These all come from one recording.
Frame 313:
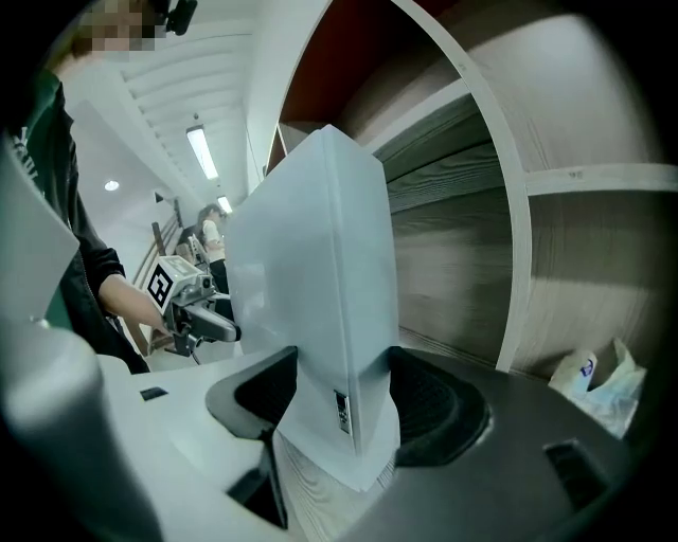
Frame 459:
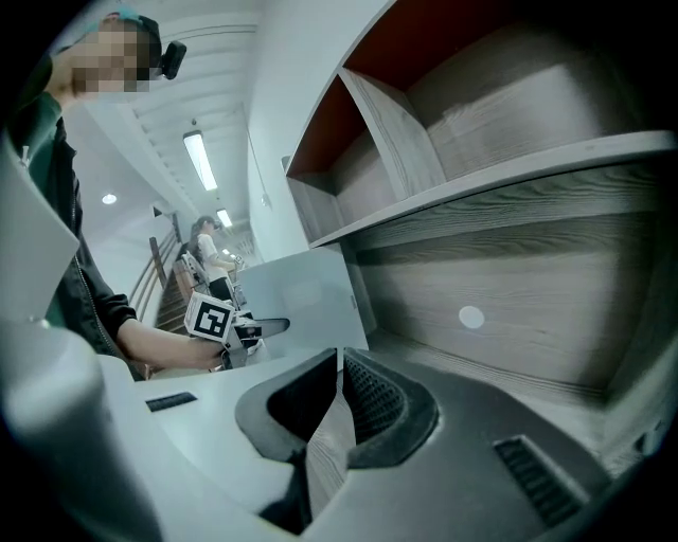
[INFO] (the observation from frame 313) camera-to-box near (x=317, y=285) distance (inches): 3.7
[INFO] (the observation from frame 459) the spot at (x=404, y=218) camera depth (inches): 11.3
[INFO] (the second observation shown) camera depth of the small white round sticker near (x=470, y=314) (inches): 9.9
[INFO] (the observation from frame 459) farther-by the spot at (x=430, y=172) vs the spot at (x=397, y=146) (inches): 1.2
